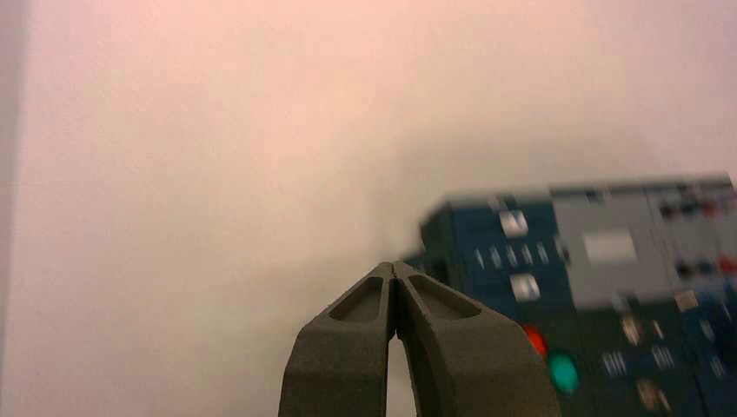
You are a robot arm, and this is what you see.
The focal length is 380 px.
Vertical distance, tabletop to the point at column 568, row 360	3.5 inches
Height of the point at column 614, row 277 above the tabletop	3.4 inches
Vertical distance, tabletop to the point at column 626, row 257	3.4 inches
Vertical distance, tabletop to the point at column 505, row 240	3.5 inches
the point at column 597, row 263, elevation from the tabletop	3.4 inches
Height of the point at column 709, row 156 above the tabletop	0.0 inches
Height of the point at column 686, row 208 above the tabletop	3.4 inches
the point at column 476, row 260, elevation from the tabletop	3.5 inches
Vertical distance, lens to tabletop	16.0 inches
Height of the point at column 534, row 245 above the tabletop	3.5 inches
